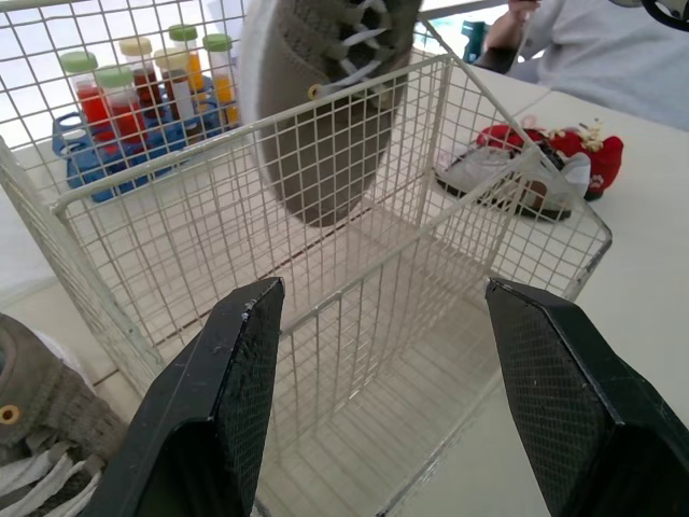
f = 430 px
From where the picture was taken, the surface at (x=591, y=435) is about 0.061 m away.
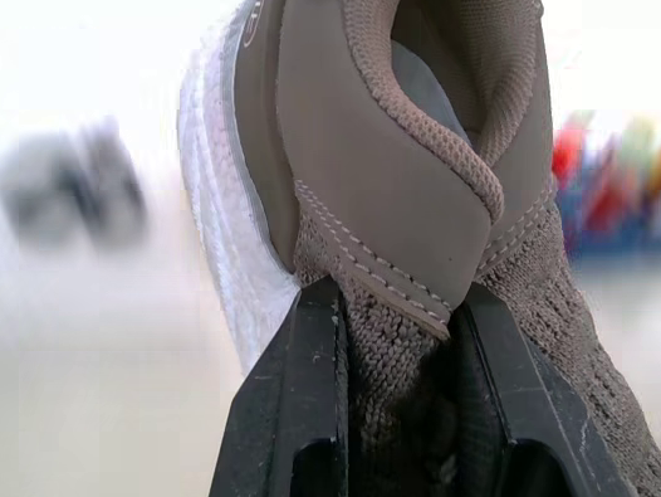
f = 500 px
From where the picture was taken, the surface at (x=265, y=444) is about 0.061 m away.
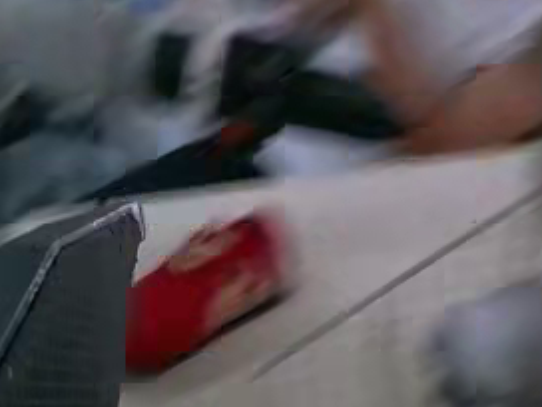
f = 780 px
From where the picture was taken, the person @ (x=511, y=12) is about 0.959 m away.
